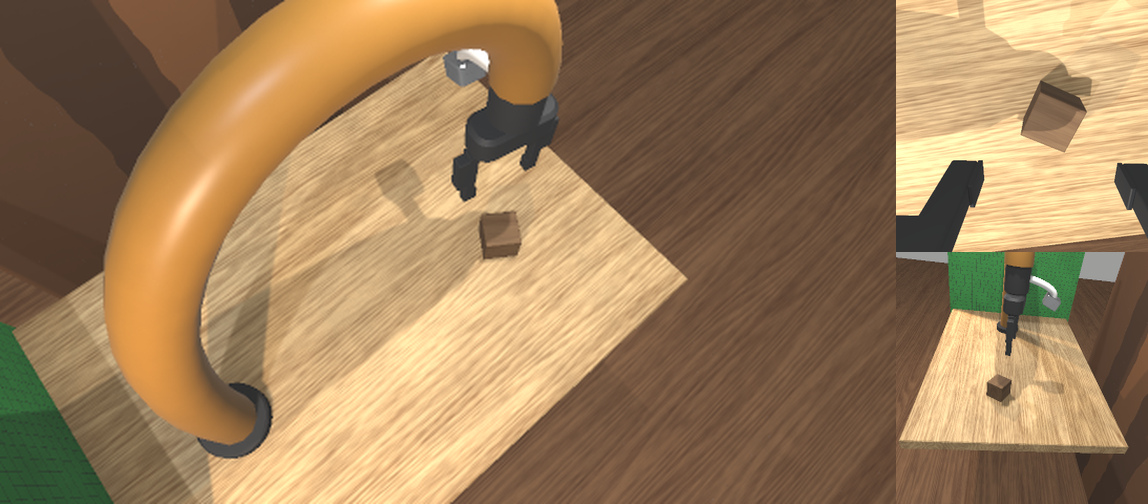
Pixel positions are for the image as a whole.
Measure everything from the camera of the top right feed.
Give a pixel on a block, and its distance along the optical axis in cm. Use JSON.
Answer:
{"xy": [1053, 117], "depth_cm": 23.4}

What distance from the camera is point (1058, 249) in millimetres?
1423

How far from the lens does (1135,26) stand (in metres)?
0.241

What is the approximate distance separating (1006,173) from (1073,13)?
0.204m

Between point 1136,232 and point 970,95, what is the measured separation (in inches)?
11.88

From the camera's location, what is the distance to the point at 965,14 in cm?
24.9

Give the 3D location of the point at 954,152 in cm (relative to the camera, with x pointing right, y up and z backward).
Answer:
(-8.4, -3.4, -31.4)

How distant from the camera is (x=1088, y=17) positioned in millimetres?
241

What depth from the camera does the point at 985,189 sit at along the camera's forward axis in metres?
0.333

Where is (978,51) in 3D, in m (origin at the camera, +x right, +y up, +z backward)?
(-0.045, 0.078, -0.263)

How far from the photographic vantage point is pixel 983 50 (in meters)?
0.262

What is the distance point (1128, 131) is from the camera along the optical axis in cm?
28.6

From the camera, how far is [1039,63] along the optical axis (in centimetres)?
26.3

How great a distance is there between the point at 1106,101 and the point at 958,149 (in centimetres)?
18.7

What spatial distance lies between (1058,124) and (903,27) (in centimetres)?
18.5
